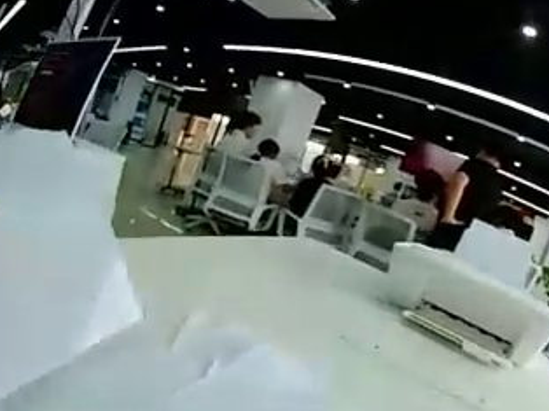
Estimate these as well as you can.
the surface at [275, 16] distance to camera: 3.60 m
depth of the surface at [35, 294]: 0.24 m
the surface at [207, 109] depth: 5.08 m
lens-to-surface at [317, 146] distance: 5.72 m
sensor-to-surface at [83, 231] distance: 0.28 m
